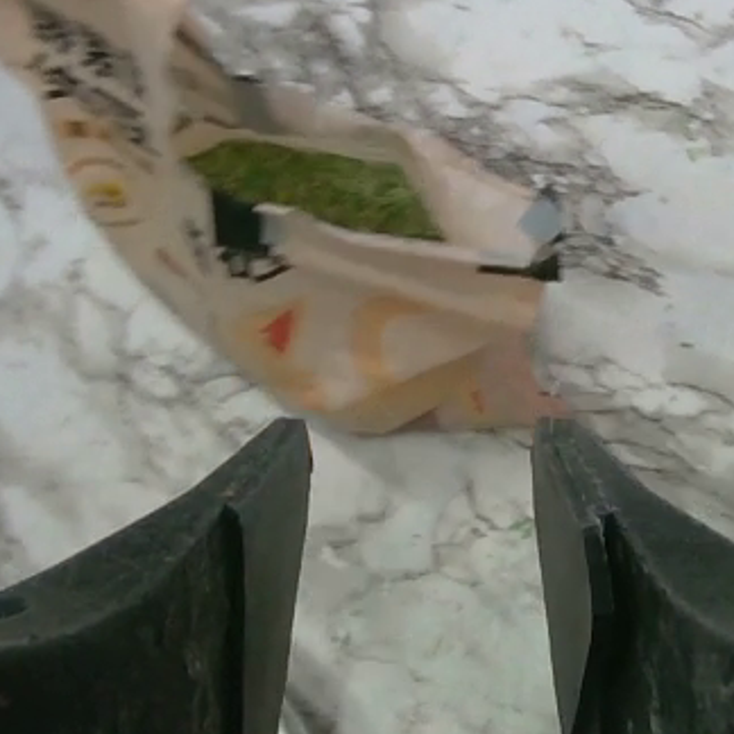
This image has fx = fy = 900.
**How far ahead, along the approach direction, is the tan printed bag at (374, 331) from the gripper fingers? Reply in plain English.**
Along the gripper's pointing direction, the tan printed bag at (374, 331) lies ahead of the fingertips by 12.9 centimeters.

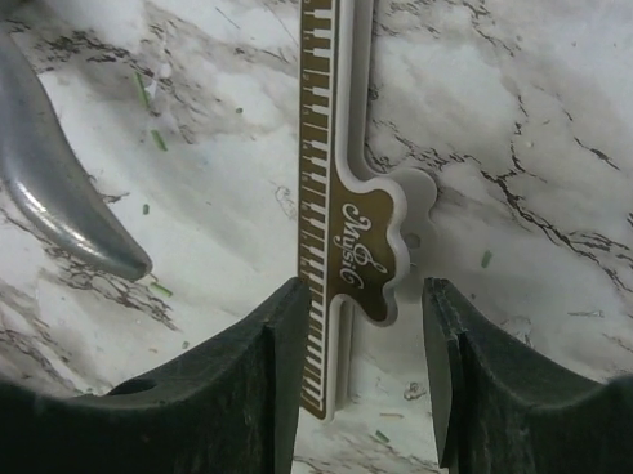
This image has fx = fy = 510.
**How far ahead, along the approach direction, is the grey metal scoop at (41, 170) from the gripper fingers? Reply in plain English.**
Along the gripper's pointing direction, the grey metal scoop at (41, 170) lies ahead of the fingertips by 2.1 centimeters.

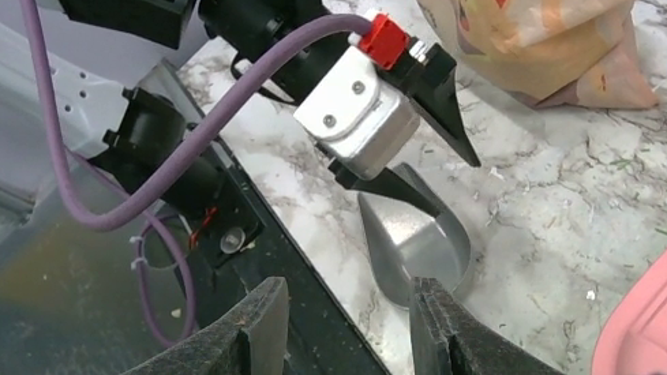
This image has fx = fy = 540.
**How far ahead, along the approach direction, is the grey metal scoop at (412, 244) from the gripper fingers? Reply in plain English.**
Along the gripper's pointing direction, the grey metal scoop at (412, 244) lies ahead of the fingertips by 19.1 centimeters.

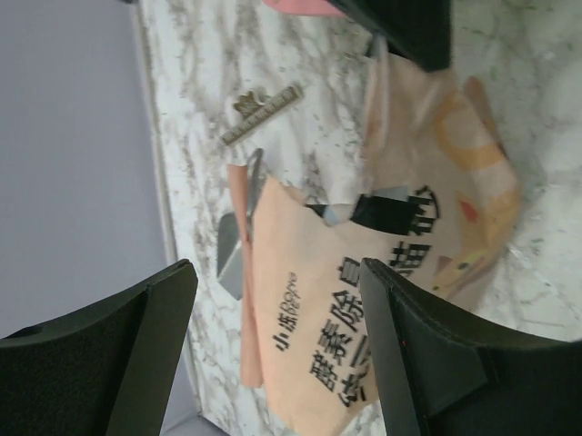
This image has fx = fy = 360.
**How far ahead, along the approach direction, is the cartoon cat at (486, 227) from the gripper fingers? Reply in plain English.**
Along the gripper's pointing direction, the cartoon cat at (486, 227) lies ahead of the fingertips by 5.6 centimeters.

